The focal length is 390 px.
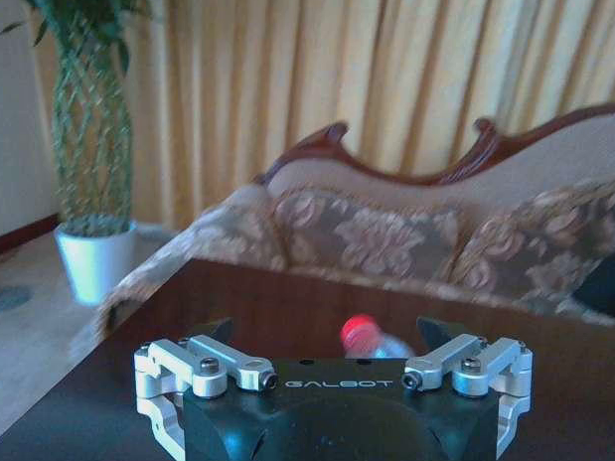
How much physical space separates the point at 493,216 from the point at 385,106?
0.913 meters

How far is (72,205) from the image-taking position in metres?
1.680

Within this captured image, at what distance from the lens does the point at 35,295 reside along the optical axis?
1811 mm

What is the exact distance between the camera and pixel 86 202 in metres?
1.735

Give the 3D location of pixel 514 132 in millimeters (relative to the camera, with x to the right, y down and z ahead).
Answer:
(1039, -493, 1967)

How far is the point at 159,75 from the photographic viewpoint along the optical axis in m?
2.139

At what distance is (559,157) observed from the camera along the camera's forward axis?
1461 mm

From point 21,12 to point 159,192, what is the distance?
3.792 feet

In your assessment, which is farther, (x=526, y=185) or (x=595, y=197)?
(x=526, y=185)

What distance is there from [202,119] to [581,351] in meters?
2.097

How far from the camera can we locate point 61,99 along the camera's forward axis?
1.500m

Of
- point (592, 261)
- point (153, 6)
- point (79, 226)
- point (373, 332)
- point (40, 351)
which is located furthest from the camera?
point (153, 6)

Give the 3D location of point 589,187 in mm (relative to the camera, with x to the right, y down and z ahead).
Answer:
(947, -145, 1308)

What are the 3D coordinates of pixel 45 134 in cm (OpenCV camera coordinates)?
(-158.3, -57.9, 234.8)

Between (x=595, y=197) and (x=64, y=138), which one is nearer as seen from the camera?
(x=595, y=197)

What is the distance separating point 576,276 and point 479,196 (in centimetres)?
44.0

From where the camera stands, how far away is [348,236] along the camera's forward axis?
4.641ft

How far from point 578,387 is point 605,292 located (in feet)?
3.021

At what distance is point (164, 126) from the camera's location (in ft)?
7.284

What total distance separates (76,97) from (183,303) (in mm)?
1459

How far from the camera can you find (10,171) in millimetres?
2158

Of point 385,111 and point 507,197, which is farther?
point 385,111

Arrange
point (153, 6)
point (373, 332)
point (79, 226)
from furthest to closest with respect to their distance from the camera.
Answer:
point (153, 6)
point (79, 226)
point (373, 332)
